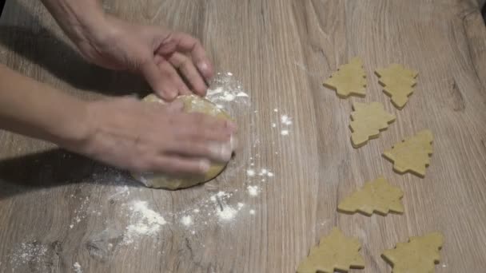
* **the raw yellow dough at (192, 180) physical width:** 114 millimetres
* **the dough tree cutout at (374, 199) actual length:** 72 millimetres
* **viewer distance to the dough tree cutout at (374, 199):** 782 millimetres
